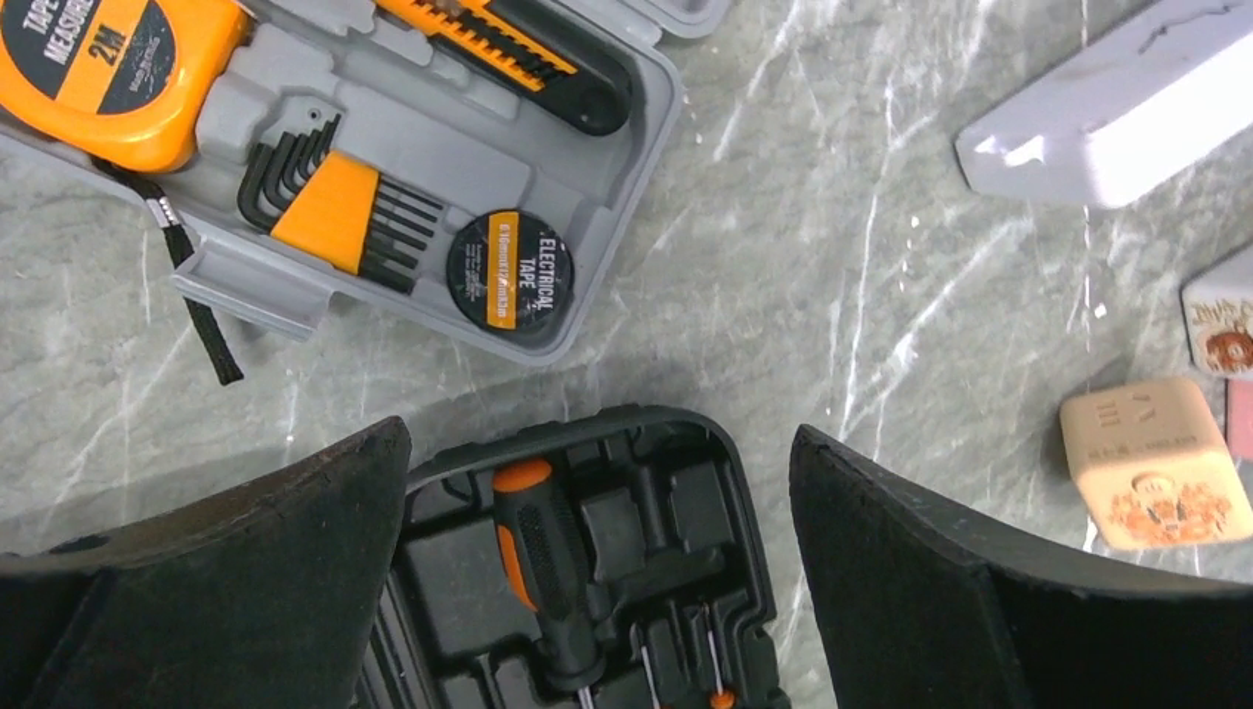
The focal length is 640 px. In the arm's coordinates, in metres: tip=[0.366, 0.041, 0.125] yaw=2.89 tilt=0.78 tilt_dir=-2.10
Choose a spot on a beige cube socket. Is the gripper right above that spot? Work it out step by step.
Beige cube socket: at (1154, 476)
Going straight down, the gripper lands at: (546, 371)
Error right in the image ≈ 0.263 m
Error up in the image ≈ -0.050 m
Image right, in the arm's axes = (cos(yaw), sin(yaw)) = (cos(2.89), sin(2.89)) = (-0.969, 0.249)
Image up, in the arm's axes = (-sin(yaw), cos(yaw)) = (-0.249, -0.969)
Move = error right · image right + error up · image up = 0.263 · (-0.969, 0.249) + (-0.050) · (-0.249, -0.969) = (-0.242, 0.114) m
Target = tip + move = (0.366, 0.041) + (-0.242, 0.114) = (0.124, 0.155) m
Length of the move = √((-0.242)² + 0.114²) = 0.268 m
Lined up (within 0.02 m)? 0.268 ≥ 0.02, so no
